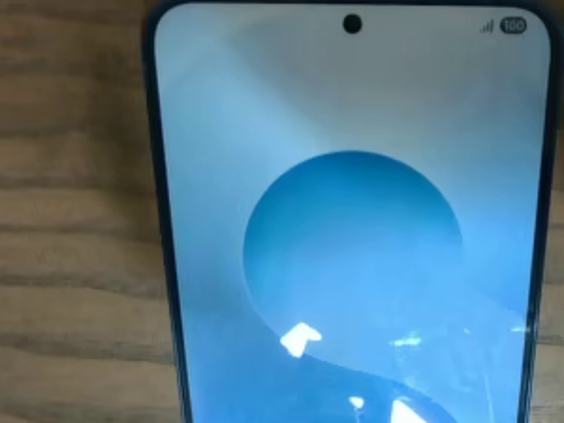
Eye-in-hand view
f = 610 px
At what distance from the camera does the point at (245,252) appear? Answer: 12.3cm
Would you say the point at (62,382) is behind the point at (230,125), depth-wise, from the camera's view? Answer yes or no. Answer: yes
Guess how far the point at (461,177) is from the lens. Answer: 11.2cm
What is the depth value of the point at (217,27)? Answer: 11.3cm
